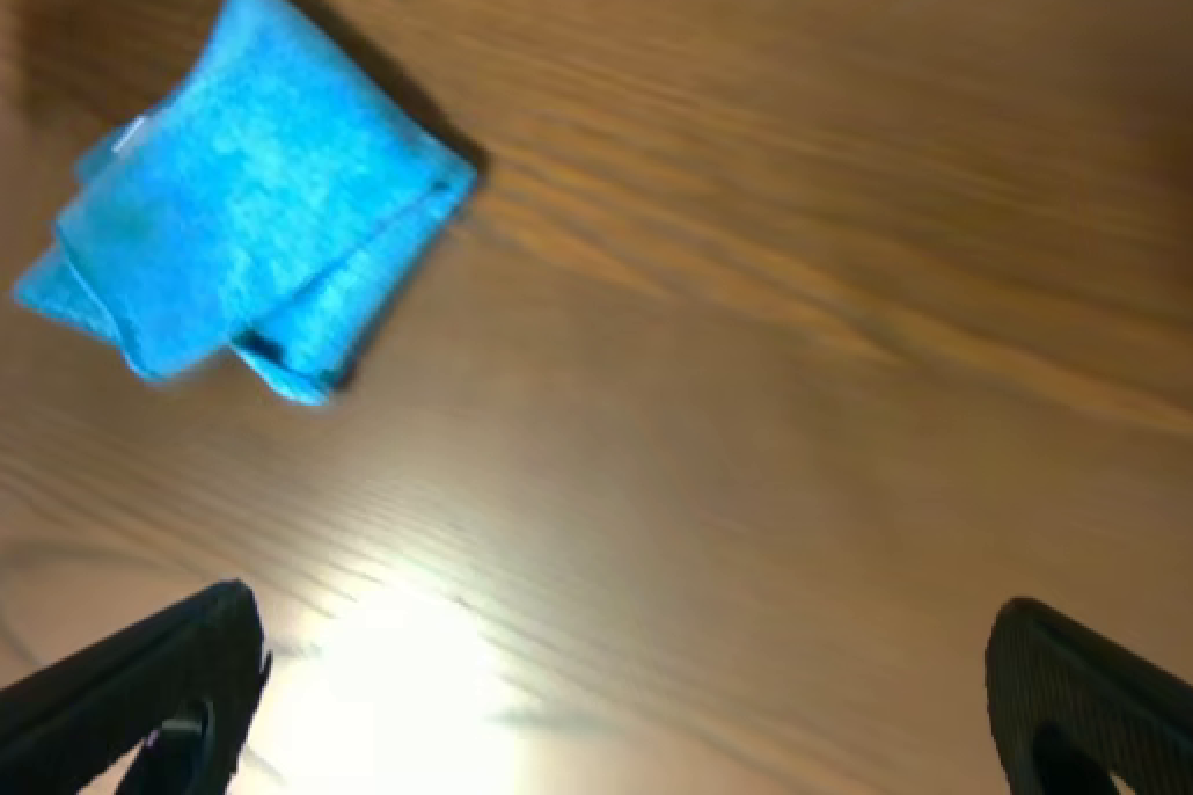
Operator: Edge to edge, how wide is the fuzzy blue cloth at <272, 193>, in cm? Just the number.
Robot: 12.7
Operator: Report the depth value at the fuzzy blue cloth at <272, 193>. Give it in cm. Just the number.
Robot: 30.6
